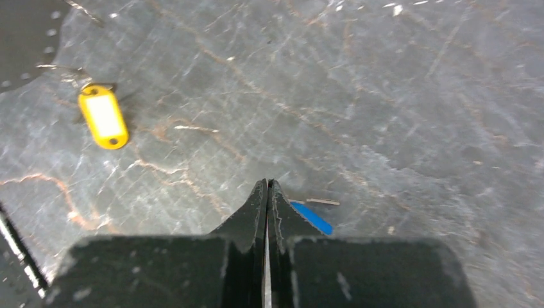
Q1. The length of the yellow key @ [97, 101] is what? No need to be exact.
A1. Around 2 inches.

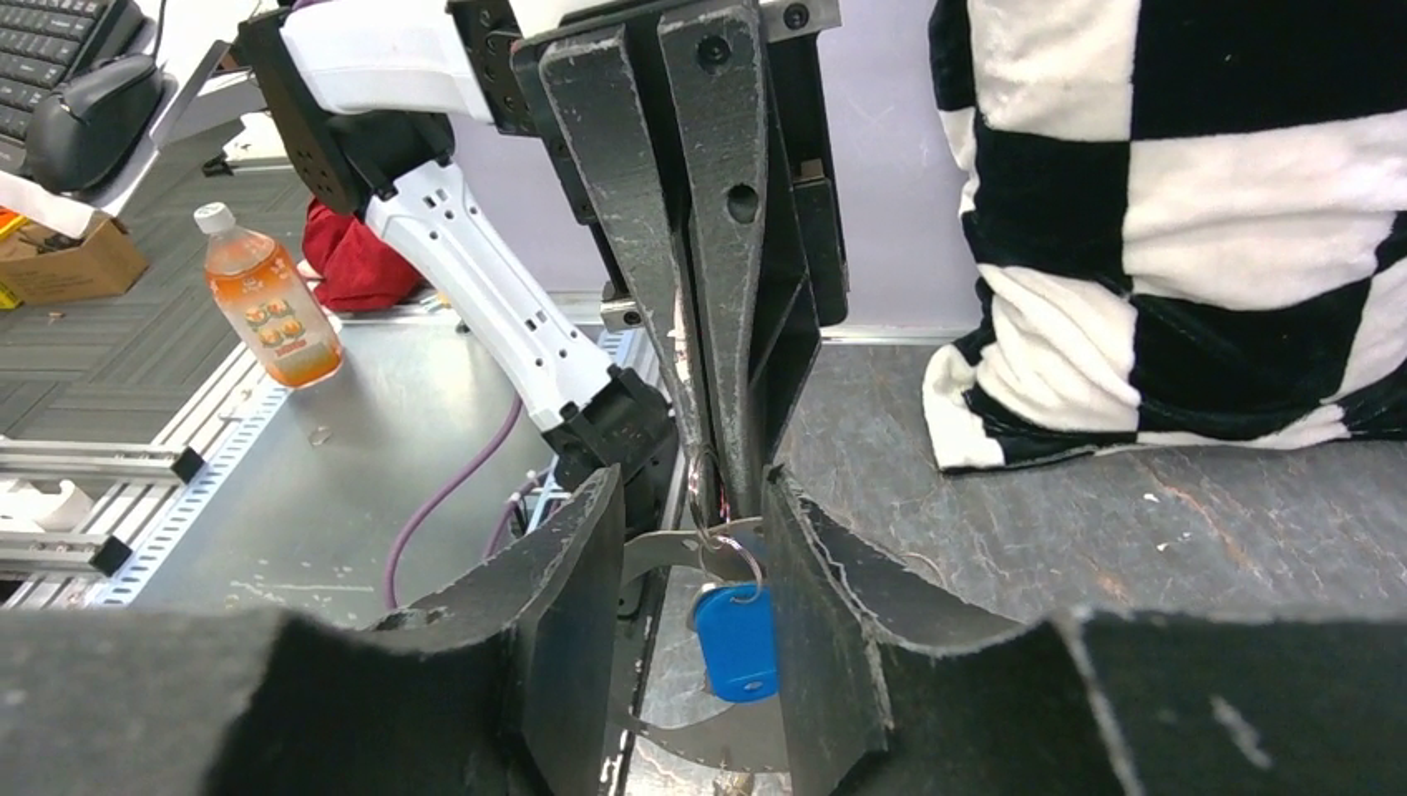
Q2. The length of the orange bottle @ [266, 302] is what? No need to be exact.
A2. Around 8 inches.

